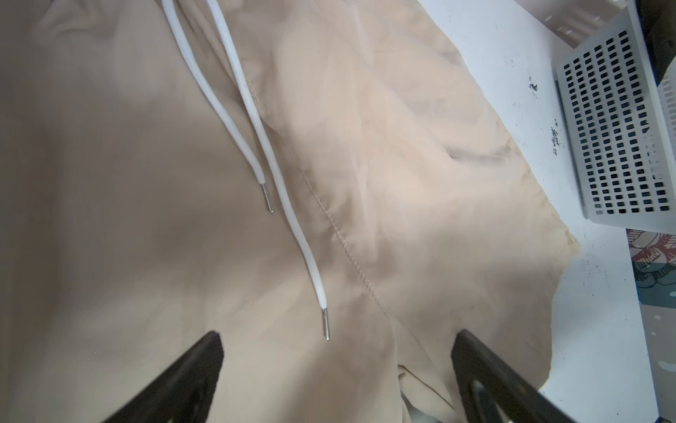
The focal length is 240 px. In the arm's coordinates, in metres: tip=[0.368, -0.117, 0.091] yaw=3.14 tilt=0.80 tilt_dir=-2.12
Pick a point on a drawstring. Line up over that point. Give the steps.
Drawstring: at (256, 121)
Where the gripper would land: (279, 307)
Error right in the picture ≈ -0.024 m
Error up in the picture ≈ 0.118 m
Picture right, in the arm's axes = (cos(yaw), sin(yaw)) = (cos(3.14), sin(3.14)) = (-1.000, 0.002)
Picture up, in the arm's axes = (-sin(yaw), cos(yaw)) = (-0.002, -1.000)
Move = error right * picture right + error up * picture up = -0.024 * (-1.000, 0.002) + 0.118 * (-0.002, -1.000) = (0.024, -0.118) m
Goal = tip + move = (0.368, -0.117) + (0.024, -0.118) = (0.392, -0.235) m
Length of the move = sqrt(0.024^2 + (-0.118)^2) = 0.120 m
Lined up to begin with (within 0.02 m)? 0.120 >= 0.02, so no
